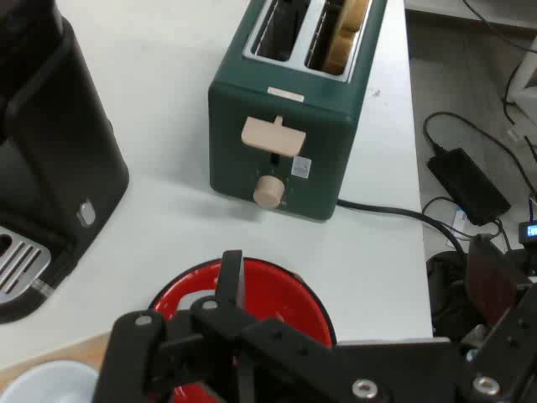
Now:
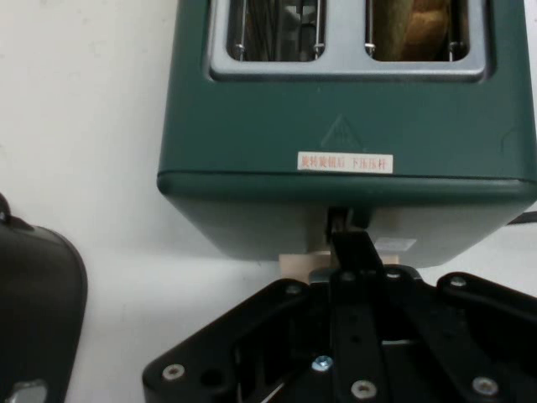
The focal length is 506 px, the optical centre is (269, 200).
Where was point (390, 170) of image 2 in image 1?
[302, 101]
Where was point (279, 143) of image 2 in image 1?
[262, 83]
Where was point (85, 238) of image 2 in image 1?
[130, 164]
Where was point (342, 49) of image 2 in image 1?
[296, 61]
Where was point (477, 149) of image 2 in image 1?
[336, 102]
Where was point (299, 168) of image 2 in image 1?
[268, 92]
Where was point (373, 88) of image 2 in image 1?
[304, 75]
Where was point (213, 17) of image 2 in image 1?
[248, 39]
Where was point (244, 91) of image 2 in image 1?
[253, 64]
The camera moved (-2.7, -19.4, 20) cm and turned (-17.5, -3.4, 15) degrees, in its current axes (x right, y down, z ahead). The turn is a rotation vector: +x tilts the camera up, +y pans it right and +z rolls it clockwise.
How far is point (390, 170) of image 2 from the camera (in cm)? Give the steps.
In image 1: (302, 101)
Lens distortion: small
With the camera's turn undone = (302, 101) rotated by (17.5, 3.4, -15) degrees = (286, -85)
Disparity in y = -85 − 170 = -255 px
Pixels from centre = -85 − 200 = -285 px
Depth = (focal length × move down − pixels from centre × move ahead) / disparity = (506 × (-19.4) − (-285) × 20) / (-255) = (-9816.4 − (-5700)) / (-255) = -4116.4 / (-255) = 16.1 cm
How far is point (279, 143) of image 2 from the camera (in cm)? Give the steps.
In image 1: (262, 83)
Lens distortion: small
With the camera's turn undone = (262, 83) rotated by (17.5, 3.4, -15) degrees = (237, -93)
Disparity in y = -93 − 143 = -236 px
Pixels from centre = -93 − 200 = -293 px
Depth = (focal length × move down − pixels from centre × move ahead) / disparity = (506 × (-19.4) − (-293) × 20) / (-236) = (-9816.4 − (-5860)) / (-236) = -3956.4 / (-236) = 16.8 cm
